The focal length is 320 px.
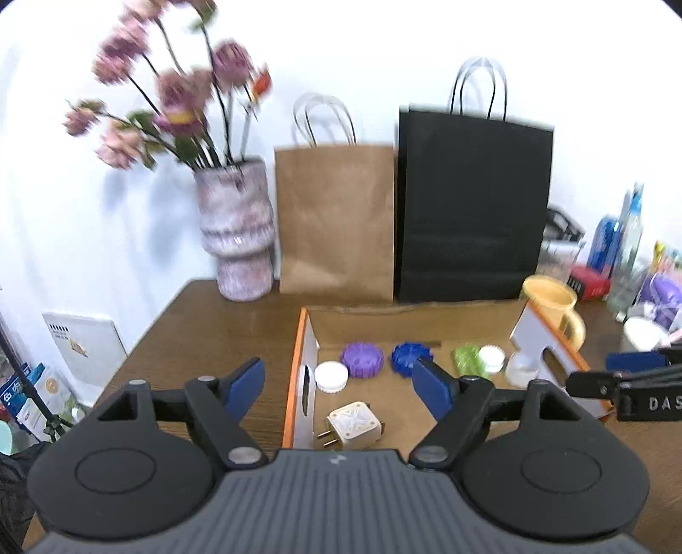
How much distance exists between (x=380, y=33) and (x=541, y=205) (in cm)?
40.8

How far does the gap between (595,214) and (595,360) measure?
378 millimetres

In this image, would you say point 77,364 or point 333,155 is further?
point 77,364

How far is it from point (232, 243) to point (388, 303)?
28.3 cm

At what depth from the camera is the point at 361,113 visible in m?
0.504

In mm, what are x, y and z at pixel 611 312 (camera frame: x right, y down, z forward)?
(572, 60, 487)

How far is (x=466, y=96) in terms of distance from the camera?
1.547 feet

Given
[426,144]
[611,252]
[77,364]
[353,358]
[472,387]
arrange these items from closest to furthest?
1. [472,387]
2. [353,358]
3. [426,144]
4. [611,252]
5. [77,364]

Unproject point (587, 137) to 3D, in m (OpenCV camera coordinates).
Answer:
(0.528, -0.313, 0.471)

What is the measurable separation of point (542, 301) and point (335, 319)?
310 mm

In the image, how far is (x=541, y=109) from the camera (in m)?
0.462

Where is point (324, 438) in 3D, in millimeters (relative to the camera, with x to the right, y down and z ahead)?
(-16, 163, 310)

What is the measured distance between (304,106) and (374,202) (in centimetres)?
21.7

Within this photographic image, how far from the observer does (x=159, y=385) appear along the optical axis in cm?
37.3

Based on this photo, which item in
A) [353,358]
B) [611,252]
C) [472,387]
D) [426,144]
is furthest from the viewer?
[611,252]

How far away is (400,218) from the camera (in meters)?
0.507

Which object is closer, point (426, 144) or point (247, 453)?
point (247, 453)

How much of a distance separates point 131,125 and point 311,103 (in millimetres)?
307

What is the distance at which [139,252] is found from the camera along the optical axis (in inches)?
25.97

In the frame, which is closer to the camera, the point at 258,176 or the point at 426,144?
the point at 426,144

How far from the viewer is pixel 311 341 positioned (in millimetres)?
408

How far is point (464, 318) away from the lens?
1.397 feet

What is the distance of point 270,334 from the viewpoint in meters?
0.478
